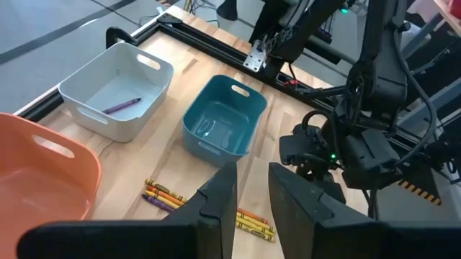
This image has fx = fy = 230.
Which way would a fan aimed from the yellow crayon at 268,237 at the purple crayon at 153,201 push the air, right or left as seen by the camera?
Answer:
Left.
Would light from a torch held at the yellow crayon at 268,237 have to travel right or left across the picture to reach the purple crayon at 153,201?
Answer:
Left.
